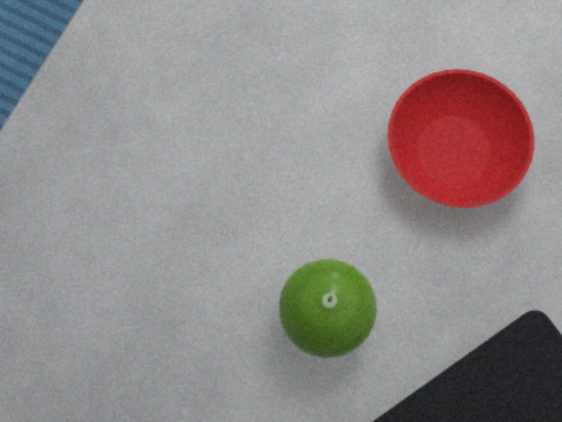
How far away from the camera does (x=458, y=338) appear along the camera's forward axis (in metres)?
0.65

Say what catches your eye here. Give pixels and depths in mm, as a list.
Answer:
- bowl (460, 138): 681 mm
- phone (478, 421): 626 mm

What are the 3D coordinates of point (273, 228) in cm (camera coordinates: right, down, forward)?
(-0.5, 1.2, 66.9)

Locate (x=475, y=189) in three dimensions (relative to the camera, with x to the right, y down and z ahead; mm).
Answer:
(137, -15, 666)

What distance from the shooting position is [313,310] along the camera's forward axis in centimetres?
59.5

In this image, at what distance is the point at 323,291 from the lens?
0.60 meters

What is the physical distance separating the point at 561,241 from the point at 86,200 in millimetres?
336

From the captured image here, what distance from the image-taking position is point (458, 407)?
2.062 feet

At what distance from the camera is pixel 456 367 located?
2.084 ft

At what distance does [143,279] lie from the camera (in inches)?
25.97

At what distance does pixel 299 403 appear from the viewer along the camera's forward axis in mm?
638

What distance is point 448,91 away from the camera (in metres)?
0.68
